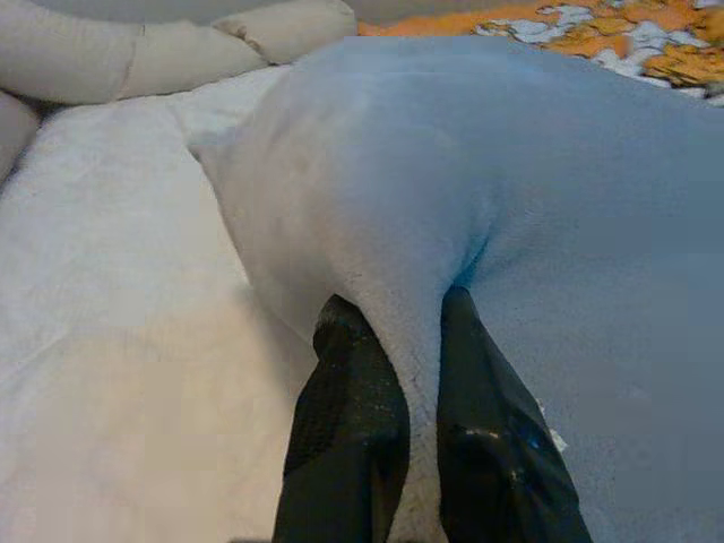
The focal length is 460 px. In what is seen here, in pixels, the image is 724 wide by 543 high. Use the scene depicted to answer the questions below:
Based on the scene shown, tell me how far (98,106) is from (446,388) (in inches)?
40.30

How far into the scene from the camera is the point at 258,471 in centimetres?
29.2

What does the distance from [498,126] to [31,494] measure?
0.347 m

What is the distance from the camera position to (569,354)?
9.6cm

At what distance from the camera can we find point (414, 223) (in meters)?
0.080

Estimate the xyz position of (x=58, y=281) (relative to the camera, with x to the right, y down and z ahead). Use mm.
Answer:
(-309, 6, 467)

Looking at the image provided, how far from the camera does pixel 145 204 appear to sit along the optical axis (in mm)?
576

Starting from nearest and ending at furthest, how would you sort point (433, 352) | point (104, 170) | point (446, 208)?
point (433, 352) < point (446, 208) < point (104, 170)

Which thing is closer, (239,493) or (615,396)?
(615,396)

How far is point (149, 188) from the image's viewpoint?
1.998 feet

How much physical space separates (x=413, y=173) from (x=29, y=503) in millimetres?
334

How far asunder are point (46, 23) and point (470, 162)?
1048mm

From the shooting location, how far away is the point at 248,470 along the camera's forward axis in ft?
0.961

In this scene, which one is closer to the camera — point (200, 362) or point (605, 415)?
point (605, 415)

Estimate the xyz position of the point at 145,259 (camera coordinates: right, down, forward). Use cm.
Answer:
(-22.9, -1.6, 48.3)

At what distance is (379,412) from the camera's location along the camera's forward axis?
6.1cm

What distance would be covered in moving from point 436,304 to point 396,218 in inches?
0.66

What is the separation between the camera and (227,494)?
28.2 centimetres

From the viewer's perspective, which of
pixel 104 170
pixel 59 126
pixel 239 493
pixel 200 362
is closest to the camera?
pixel 239 493

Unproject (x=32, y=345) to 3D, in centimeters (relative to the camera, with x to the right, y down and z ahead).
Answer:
(-28.4, 6.0, 39.7)

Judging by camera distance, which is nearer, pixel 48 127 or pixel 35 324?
pixel 35 324

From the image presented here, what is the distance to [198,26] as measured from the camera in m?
0.959

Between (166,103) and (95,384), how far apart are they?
2.165ft
